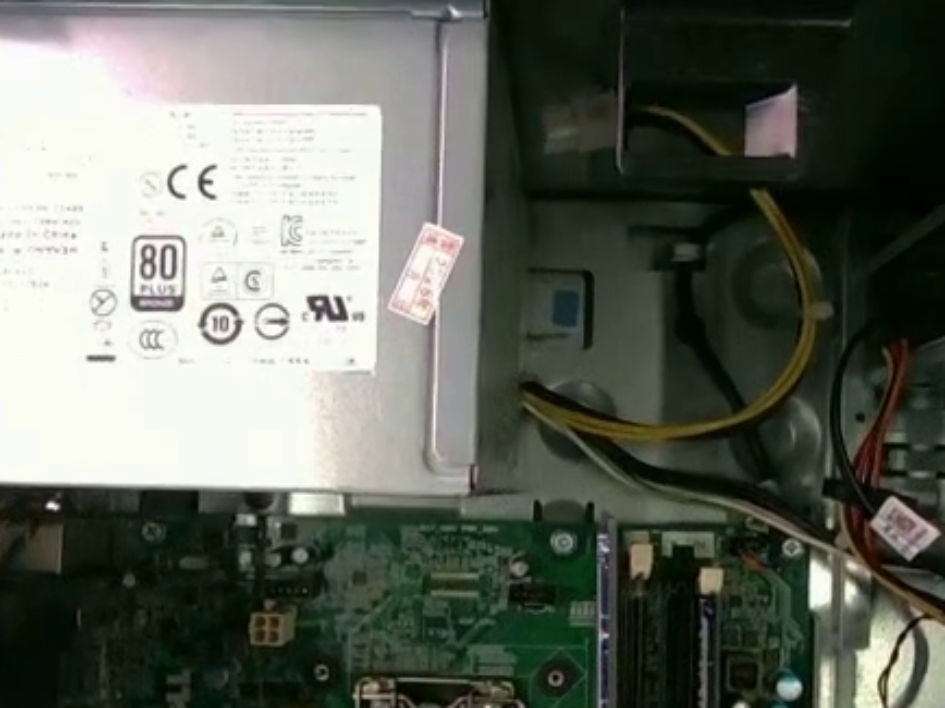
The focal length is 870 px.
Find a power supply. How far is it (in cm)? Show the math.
Location: (149, 245)
Edges: (176, 3), (176, 486)
Size in the image = 486 - 3 = 483 px
Real size: about 7.7 cm
Depth = focal length * real size / size in the image = 870 * 7.7 / 483 = 13.9 cm
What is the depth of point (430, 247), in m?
0.136
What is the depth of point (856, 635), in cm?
28.3
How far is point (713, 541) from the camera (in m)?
0.275
